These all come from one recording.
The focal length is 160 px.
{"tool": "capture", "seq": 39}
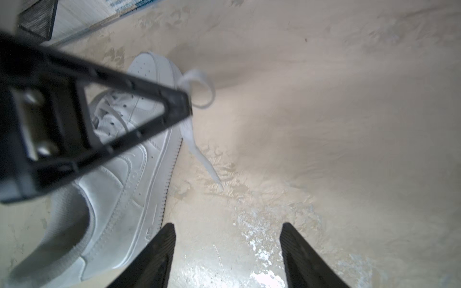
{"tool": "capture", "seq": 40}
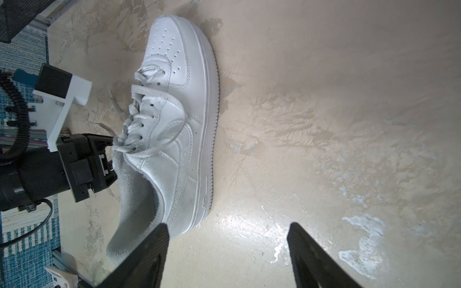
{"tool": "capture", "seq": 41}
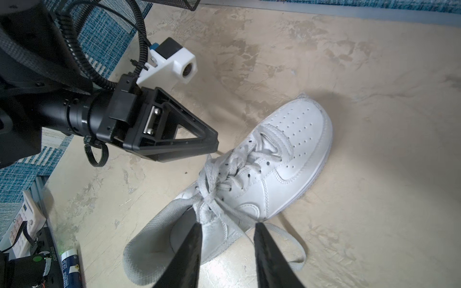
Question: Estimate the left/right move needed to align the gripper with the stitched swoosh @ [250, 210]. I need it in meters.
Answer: right by 0.027

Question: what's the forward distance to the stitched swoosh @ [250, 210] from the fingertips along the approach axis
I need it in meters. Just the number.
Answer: 0.070

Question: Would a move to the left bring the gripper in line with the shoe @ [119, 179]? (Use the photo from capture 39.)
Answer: Yes.

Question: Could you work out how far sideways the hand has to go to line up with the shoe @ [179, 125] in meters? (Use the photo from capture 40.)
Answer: left by 0.053

